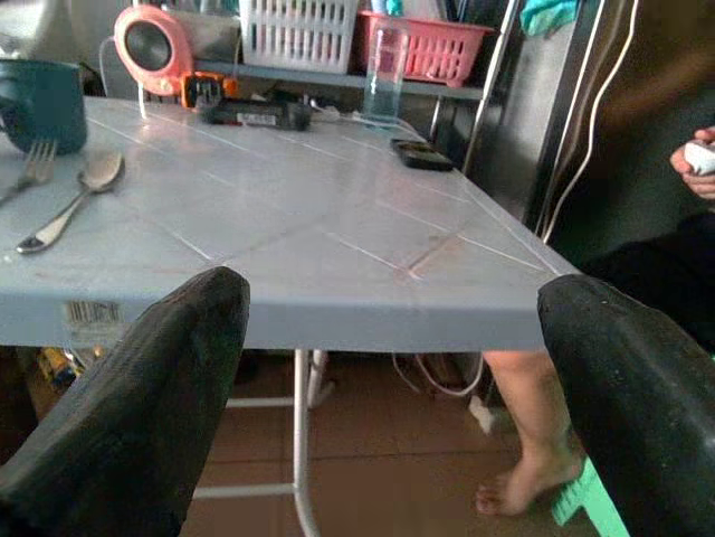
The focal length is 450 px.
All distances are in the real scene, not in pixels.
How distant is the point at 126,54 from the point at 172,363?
973 mm

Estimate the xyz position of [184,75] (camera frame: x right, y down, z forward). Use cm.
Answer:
(-33.4, -36.2, 87.1)

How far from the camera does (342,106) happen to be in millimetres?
951

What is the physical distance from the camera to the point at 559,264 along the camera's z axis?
1.330ft

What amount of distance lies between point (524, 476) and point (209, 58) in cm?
104.9

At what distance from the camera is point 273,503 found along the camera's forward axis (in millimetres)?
936

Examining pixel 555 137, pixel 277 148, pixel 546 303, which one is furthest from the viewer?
pixel 555 137

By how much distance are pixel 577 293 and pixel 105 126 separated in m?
0.747

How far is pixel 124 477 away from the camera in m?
0.056

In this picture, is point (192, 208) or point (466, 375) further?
point (466, 375)

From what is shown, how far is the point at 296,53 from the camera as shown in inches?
35.69

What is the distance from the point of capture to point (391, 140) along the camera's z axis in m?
0.773

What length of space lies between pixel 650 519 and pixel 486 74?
1068 mm

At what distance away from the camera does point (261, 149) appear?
64.8 centimetres

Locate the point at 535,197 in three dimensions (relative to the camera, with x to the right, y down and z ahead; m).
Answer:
(0.356, -0.134, 0.913)

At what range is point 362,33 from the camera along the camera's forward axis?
3.024ft

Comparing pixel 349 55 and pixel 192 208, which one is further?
pixel 349 55

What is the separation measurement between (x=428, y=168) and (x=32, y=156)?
484 millimetres

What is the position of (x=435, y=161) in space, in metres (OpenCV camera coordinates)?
(0.112, -0.149, 0.664)

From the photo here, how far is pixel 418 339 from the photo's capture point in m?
0.316

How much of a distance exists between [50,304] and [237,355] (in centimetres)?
24.3

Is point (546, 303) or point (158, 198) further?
point (158, 198)

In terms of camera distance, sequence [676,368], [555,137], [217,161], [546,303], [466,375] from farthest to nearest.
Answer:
[466,375] → [555,137] → [217,161] → [546,303] → [676,368]
